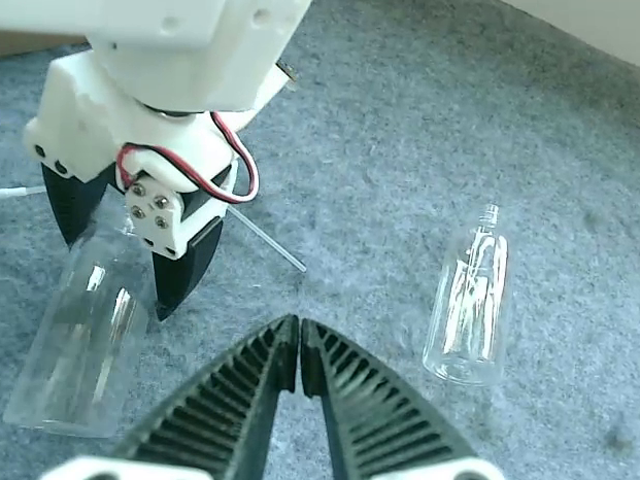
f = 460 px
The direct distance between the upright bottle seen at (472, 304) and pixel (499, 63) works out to 23.3 centimetres.
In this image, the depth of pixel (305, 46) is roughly 35.4 centimetres.
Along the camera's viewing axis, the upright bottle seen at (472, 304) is 28.7 centimetres out.
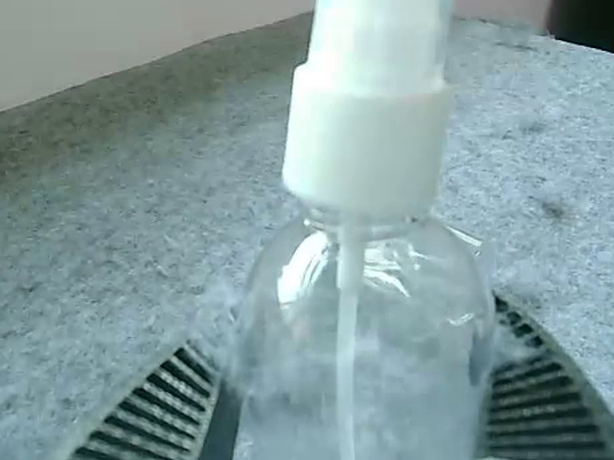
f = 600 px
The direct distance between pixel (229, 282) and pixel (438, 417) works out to 21.8 centimetres.
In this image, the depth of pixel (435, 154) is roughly 9.5 centimetres.
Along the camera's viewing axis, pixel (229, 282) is 31.3 centimetres out.
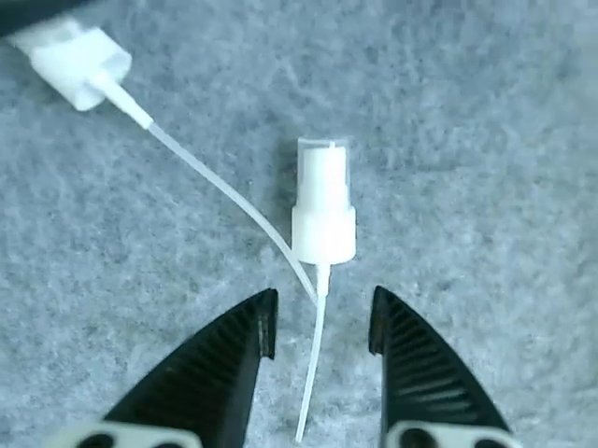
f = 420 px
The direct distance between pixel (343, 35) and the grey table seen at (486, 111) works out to 5.5 centimetres.
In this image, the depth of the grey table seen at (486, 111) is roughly 14.5 centimetres.
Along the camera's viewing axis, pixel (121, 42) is 13.3 centimetres out.
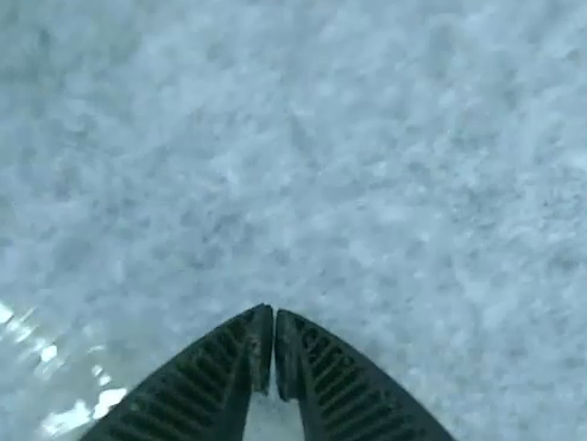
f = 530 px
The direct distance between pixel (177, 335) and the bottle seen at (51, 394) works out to 3.9 centimetres.
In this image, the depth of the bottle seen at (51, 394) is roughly 14.3 centimetres.
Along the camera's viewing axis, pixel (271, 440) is 14.1 centimetres out.
